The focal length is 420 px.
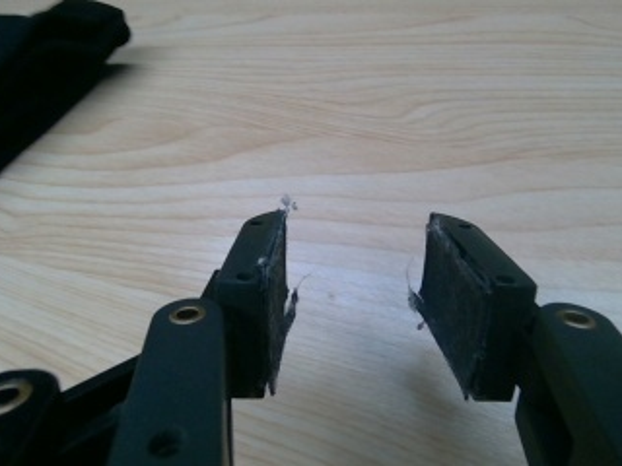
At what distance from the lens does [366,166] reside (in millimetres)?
167

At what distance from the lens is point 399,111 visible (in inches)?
7.11

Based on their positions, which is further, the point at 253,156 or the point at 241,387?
the point at 253,156

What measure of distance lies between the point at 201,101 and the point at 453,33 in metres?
0.13

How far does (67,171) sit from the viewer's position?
0.20 meters

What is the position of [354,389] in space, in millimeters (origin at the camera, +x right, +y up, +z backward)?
(12, -44, -119)

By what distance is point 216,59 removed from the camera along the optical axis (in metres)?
0.23

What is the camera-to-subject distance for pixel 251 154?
0.18 m

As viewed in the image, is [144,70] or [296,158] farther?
[144,70]

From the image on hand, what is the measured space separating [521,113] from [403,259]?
83 mm

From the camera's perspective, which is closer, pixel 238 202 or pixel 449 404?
pixel 449 404

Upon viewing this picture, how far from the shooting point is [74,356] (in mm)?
143

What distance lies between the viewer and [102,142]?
0.690ft

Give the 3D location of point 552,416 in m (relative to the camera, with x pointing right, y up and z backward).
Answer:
(0.038, -0.029, -0.065)

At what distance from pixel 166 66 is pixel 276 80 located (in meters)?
0.07

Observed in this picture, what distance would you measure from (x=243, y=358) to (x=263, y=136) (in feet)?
0.42

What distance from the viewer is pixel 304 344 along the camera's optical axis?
0.425ft

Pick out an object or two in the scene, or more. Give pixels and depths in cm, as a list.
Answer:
- cloth (10, 82): 19.7 cm
